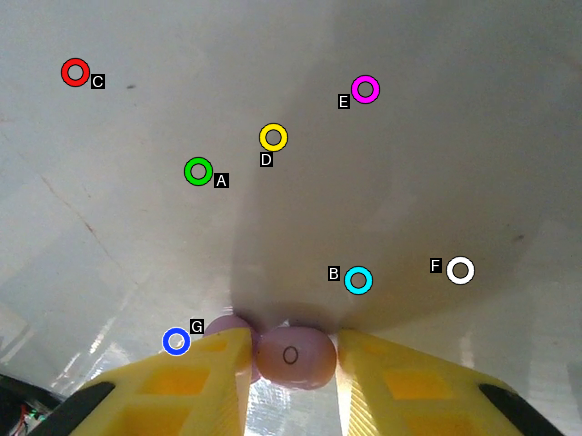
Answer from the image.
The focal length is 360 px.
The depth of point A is 2.8 inches.
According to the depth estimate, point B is 3.0 inches from the camera.
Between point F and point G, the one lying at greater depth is point G.
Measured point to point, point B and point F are 0.8 inches apart.
